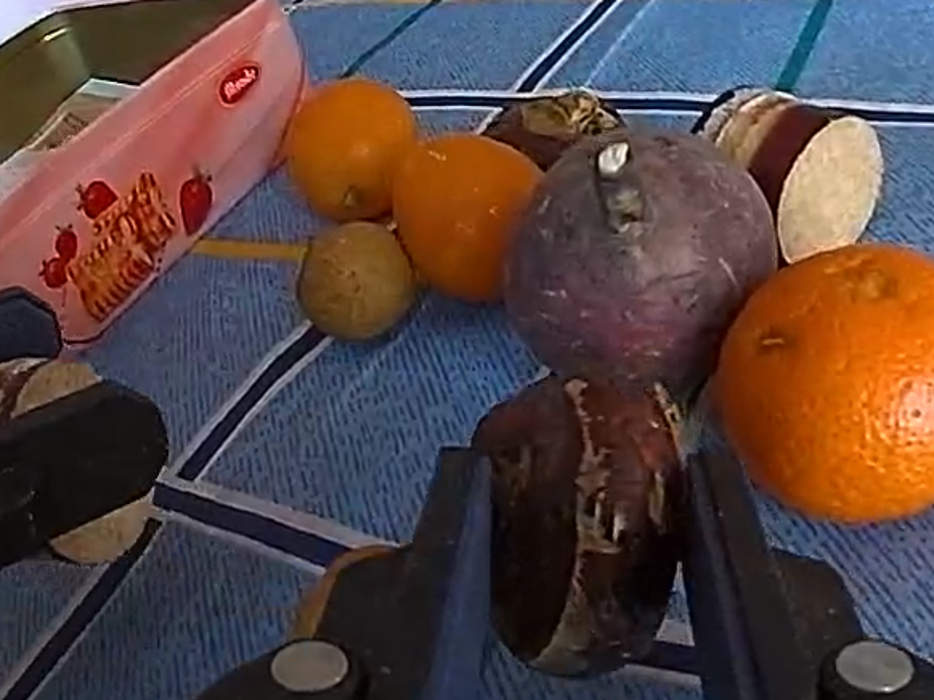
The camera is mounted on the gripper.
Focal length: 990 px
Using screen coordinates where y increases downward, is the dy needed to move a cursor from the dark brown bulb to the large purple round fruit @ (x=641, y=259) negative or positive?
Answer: negative
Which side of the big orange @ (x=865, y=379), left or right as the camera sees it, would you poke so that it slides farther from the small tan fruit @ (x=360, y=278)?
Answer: left
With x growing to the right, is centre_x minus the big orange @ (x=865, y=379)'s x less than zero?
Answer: yes
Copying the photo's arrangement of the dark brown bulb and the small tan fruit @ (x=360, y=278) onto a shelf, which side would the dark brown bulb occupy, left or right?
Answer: right
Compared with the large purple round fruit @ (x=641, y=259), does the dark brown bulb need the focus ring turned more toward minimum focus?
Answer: yes
